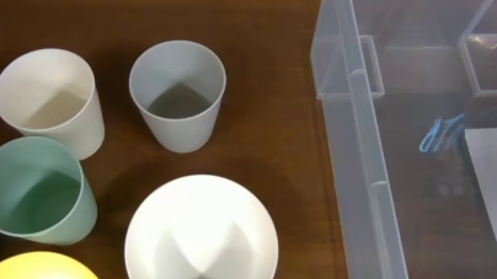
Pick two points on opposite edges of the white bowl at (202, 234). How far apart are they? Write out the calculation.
True size ≈ 12.1 cm
Opposite edges: (126, 251), (277, 251)
Apparent size = 277 - 126 = 151 px
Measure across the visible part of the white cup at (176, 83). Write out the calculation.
True size ≈ 8.9 cm
Opposite edges: (160, 142), (188, 41)
Apparent size = sqrt((188 - 160)^2 + (142 - 41)^2) = 105 px
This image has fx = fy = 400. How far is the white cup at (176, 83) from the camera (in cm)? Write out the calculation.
Depth = focal length * true size / apparent size = 400 * 8.9 / 105 = 33.9 cm
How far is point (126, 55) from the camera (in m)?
0.427
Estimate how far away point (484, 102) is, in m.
0.423
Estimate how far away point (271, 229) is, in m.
0.323
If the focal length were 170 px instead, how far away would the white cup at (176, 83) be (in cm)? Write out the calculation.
Depth = focal length * true size / apparent size = 170 * 8.9 / 105 = 14.4 cm
